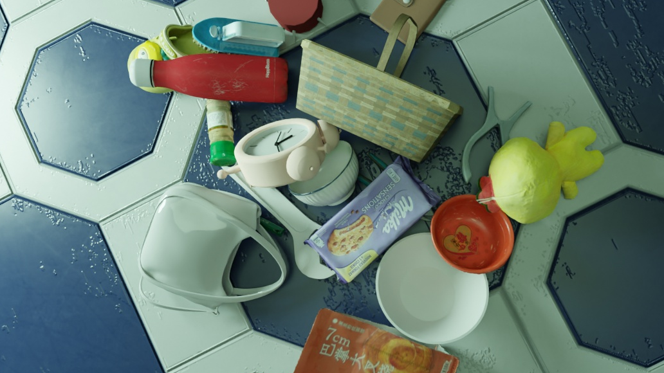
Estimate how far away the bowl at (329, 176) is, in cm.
92.7
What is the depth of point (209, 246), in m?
0.894
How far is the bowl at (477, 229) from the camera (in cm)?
90.9
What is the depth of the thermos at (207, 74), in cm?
93.1
